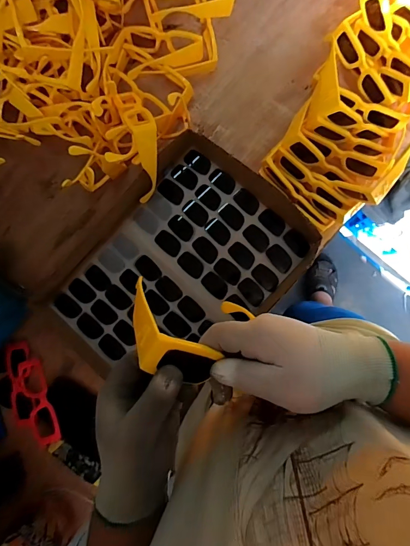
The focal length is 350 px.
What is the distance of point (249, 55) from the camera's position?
0.661 m

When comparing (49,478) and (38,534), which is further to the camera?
(49,478)

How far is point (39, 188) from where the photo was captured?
683mm

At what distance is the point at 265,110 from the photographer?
25.50 inches

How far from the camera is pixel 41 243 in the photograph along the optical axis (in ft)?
2.091

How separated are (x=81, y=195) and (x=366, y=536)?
64.6 centimetres

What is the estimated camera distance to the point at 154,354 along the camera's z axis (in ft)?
0.930

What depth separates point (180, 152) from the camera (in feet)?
2.047

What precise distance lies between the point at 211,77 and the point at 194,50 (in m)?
0.053

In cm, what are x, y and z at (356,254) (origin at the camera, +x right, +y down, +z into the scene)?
(59.5, -7.4, 138.5)

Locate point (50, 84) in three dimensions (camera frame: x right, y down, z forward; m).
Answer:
(-0.246, -0.300, 0.561)

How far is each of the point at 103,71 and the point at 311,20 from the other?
0.393 meters

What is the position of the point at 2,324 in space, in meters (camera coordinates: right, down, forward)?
(-0.338, 0.086, 0.587)

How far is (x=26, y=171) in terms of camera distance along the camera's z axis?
0.686m

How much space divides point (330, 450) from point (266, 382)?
68 mm

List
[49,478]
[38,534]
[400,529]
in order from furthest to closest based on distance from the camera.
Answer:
[49,478], [38,534], [400,529]

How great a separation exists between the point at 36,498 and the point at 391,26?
957 millimetres

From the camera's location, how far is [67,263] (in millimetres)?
638

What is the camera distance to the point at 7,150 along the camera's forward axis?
0.683m

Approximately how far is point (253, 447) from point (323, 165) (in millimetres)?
442

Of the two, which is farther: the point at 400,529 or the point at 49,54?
the point at 49,54

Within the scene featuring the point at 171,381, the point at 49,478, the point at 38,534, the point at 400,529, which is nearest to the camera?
the point at 400,529

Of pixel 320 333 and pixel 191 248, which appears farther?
pixel 191 248
